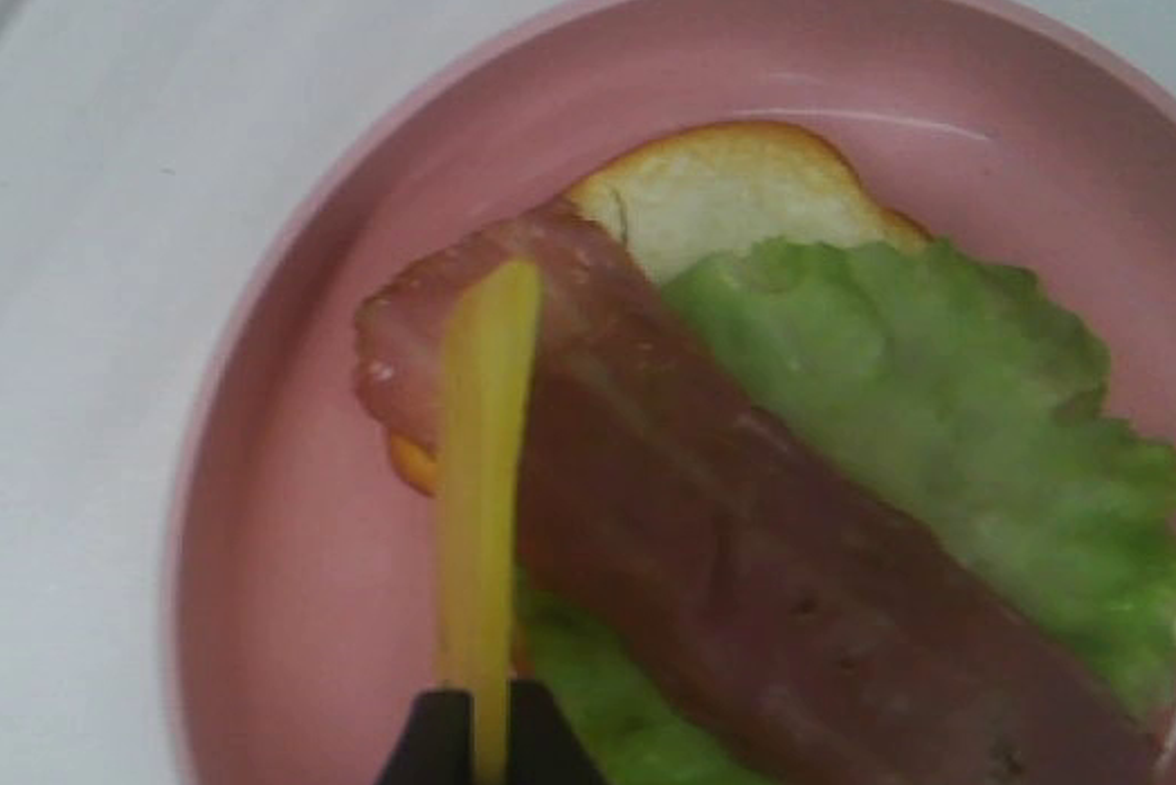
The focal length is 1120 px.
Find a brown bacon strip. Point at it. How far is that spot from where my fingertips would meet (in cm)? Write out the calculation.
Where the fingertips would meet: at (465, 770), depth ≈ 12.0 cm
Brown bacon strip: at (801, 630), depth ≈ 18.2 cm
Ahead = object depth - fingertip depth = 18.2 - 12.0 = 6.2 cm
Right of the fingertips ≈ 5.4 cm
Down from the fingertips ≈ -0.7 cm
Total distance = √(ahead² + right² + down²) = √(6.2² + 5.4² + (-0.7)²) = 8.3 cm
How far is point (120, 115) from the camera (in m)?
0.214
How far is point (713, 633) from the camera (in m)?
0.181
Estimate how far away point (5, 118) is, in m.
0.214
